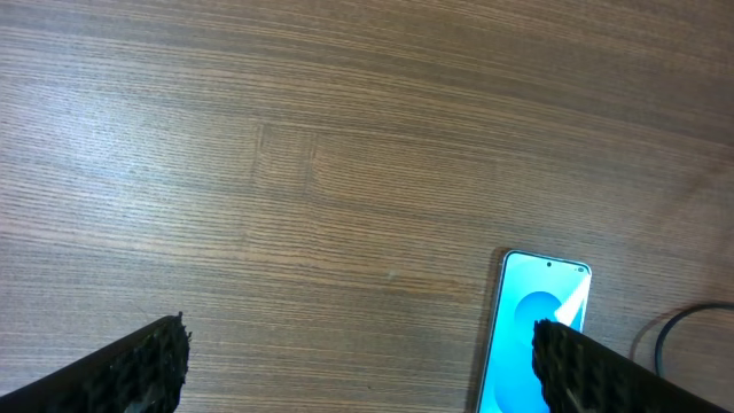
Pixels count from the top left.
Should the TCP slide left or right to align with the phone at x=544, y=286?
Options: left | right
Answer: right
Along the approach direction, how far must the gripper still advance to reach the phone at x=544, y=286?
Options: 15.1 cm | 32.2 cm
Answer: 15.1 cm
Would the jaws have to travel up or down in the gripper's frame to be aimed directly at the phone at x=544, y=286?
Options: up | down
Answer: down
